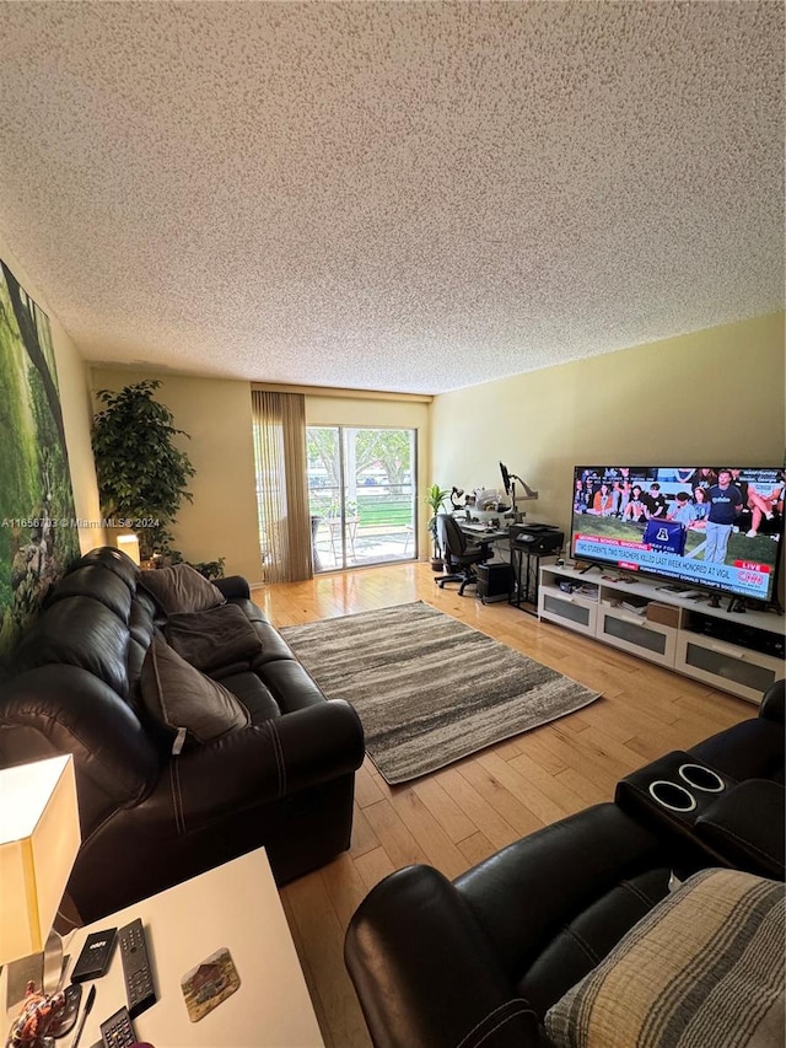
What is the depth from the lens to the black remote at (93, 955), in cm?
81.8
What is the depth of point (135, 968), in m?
0.80
